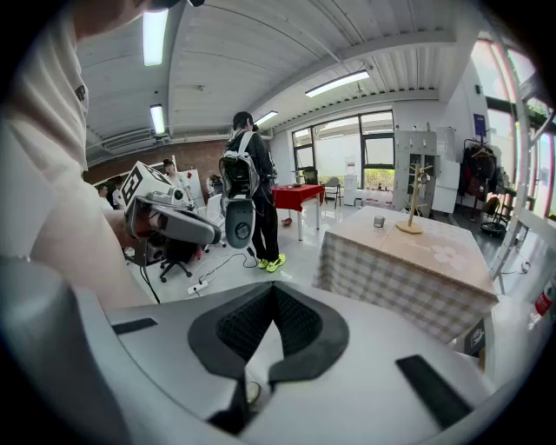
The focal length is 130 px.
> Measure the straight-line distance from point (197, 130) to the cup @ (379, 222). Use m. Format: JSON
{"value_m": 5.26}
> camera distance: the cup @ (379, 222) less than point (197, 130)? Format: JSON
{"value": true}
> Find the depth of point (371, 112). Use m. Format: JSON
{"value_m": 2.53}
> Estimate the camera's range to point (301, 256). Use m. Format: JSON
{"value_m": 1.68}
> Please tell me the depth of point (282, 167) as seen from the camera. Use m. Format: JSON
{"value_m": 5.31}
